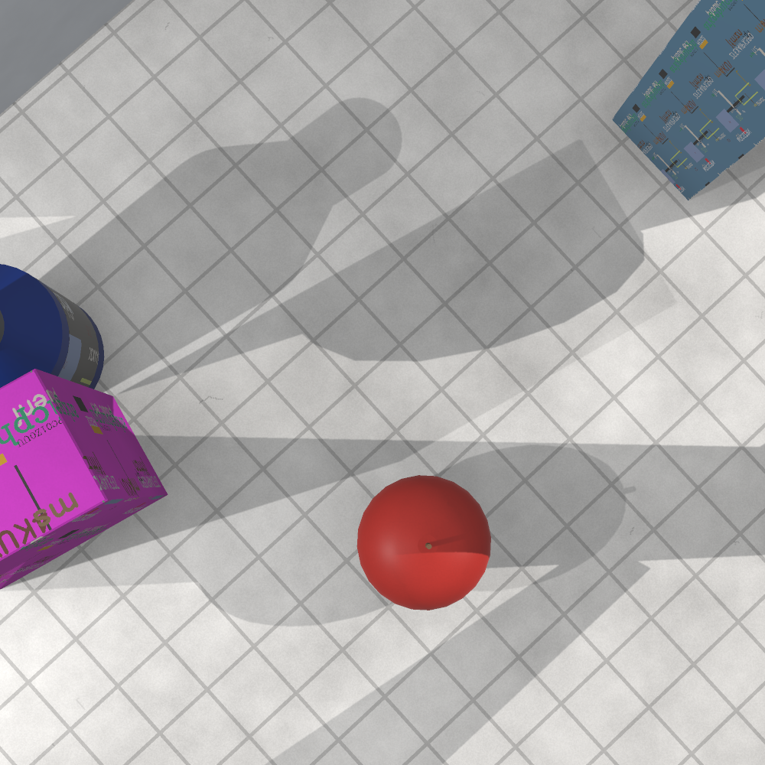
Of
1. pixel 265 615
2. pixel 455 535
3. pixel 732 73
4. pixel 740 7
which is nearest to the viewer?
pixel 740 7

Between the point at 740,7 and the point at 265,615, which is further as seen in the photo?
the point at 265,615

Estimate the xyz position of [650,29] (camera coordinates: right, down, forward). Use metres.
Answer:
(0.148, -0.195, 0.687)

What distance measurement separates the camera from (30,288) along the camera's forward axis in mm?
562

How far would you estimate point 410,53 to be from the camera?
2.238ft

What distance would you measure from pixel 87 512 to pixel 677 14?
1.396 ft

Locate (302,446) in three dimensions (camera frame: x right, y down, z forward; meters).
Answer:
(-0.043, 0.034, 0.664)

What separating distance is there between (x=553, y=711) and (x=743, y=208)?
0.953 feet

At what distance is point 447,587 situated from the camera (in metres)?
0.605

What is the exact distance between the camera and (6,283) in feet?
1.823

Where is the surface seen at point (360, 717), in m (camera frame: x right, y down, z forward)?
(-0.011, 0.176, 0.654)

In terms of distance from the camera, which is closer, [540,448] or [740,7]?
[740,7]

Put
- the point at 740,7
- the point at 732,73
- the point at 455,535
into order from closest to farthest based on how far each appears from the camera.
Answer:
the point at 740,7 < the point at 732,73 < the point at 455,535

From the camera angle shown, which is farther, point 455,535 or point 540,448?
point 540,448

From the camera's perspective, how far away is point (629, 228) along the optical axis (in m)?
0.678

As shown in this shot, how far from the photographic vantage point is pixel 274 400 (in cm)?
66.5

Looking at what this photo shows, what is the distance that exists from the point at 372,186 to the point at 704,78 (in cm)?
19.3

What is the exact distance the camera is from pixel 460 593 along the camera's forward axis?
61.3 centimetres

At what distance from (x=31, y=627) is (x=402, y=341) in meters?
0.247

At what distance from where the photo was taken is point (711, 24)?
1.702 feet

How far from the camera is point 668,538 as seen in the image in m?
0.666

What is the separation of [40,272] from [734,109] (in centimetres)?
36.4

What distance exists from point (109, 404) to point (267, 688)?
170 mm
